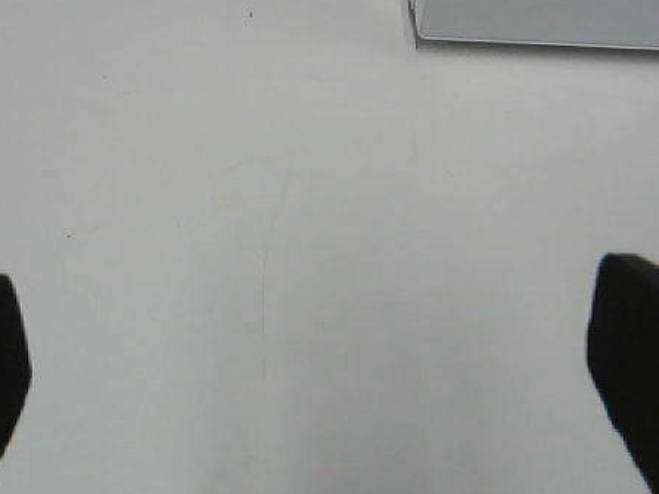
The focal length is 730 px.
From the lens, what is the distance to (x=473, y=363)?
408 millimetres

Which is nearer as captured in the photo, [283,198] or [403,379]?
[403,379]

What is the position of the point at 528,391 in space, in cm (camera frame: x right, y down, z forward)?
(10.6, 7.6, 40.1)

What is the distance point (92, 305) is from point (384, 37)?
0.981 ft

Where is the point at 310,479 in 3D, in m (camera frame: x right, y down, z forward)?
(-0.010, 0.113, 0.368)

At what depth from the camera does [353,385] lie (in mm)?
396

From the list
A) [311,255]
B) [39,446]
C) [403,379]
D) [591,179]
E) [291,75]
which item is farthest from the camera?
[291,75]

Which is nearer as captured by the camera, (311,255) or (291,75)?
(311,255)

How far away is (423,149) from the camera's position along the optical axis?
493 mm

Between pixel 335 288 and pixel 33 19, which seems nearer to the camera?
pixel 335 288

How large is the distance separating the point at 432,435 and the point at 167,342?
5.86 inches

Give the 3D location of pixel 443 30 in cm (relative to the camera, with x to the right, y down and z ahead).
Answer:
(8.3, -15.8, 52.3)

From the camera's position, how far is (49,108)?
0.492 metres

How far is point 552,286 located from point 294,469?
185mm

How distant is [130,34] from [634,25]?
370 mm

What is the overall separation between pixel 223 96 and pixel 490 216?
0.202 meters

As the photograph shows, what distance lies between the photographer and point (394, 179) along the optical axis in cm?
47.6

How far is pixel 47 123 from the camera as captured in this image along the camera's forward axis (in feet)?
1.589

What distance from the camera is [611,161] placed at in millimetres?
496

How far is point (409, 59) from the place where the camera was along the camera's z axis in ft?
1.778

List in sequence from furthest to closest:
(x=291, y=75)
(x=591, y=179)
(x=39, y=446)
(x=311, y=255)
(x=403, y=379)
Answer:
(x=291, y=75) → (x=591, y=179) → (x=311, y=255) → (x=403, y=379) → (x=39, y=446)

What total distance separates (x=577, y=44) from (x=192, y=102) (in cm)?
28.7

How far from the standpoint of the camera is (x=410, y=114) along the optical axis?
1.674 ft
